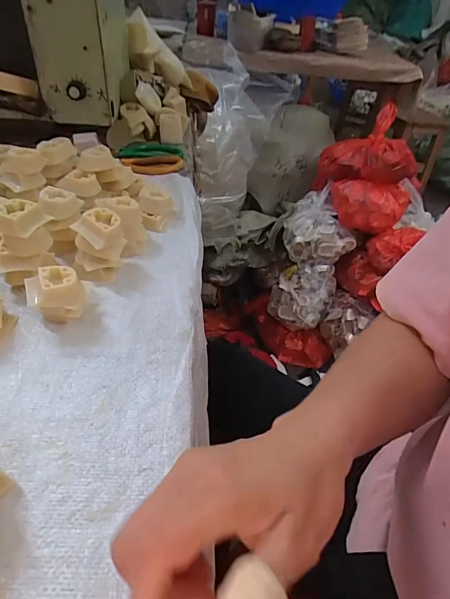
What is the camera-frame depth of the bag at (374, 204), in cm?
119.2
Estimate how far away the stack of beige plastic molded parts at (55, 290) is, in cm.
35.2
